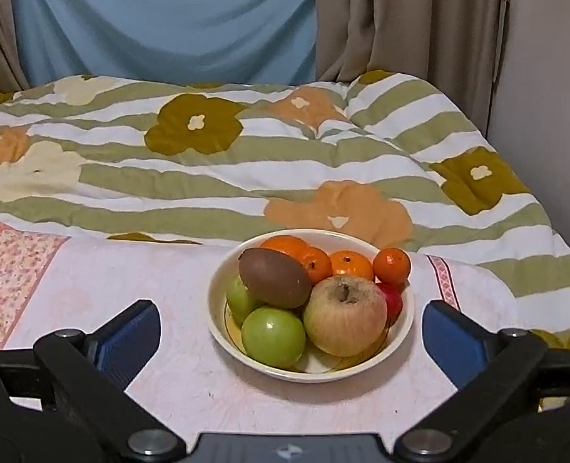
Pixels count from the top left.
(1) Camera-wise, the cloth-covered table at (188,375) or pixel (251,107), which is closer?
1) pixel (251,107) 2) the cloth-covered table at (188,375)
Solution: 2)
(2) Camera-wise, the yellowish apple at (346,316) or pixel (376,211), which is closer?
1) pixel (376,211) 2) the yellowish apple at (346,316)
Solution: 2)
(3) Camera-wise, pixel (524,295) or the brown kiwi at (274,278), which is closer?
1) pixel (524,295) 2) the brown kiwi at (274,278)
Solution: 2)
